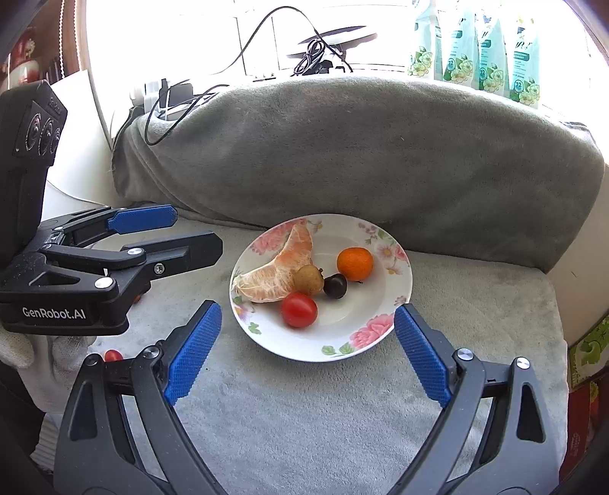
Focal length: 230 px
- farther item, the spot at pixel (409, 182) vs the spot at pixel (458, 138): spot at pixel (409, 182)
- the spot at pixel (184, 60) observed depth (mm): 502
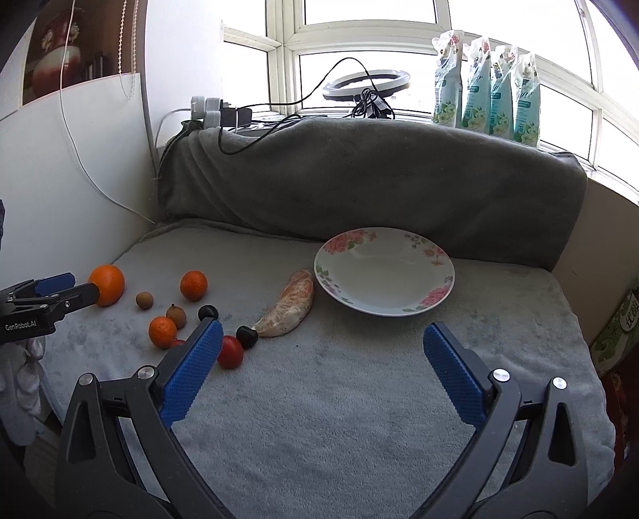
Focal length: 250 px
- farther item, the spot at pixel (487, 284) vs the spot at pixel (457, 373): spot at pixel (487, 284)
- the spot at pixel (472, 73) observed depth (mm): 323
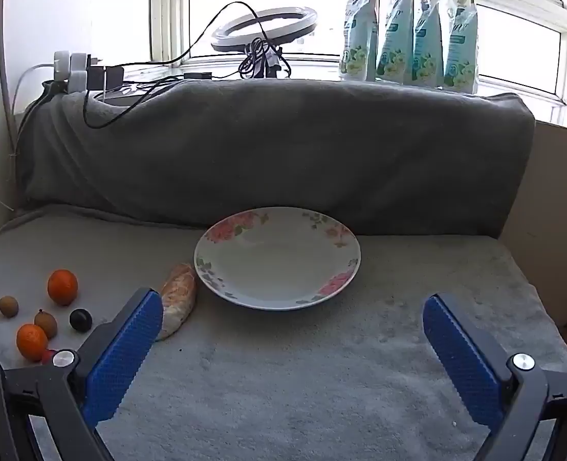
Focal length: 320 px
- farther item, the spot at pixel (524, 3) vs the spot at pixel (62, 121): spot at pixel (524, 3)
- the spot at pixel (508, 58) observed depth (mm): 872
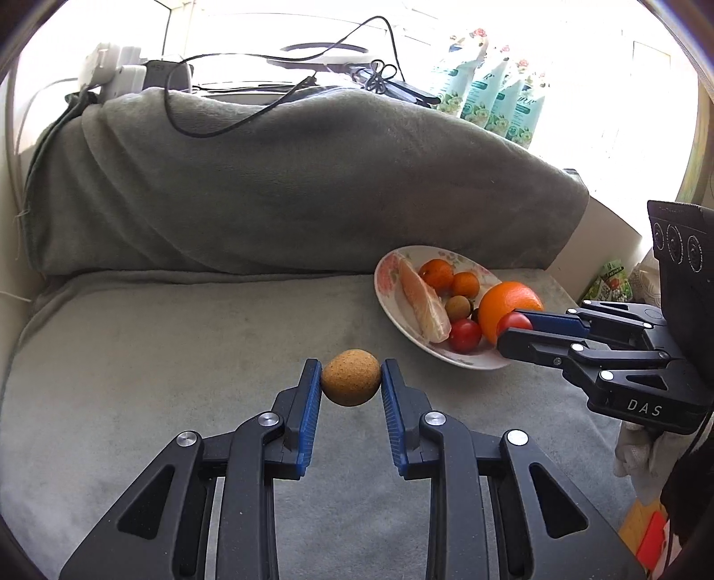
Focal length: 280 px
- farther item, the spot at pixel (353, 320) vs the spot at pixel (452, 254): spot at pixel (452, 254)
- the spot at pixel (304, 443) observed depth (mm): 72
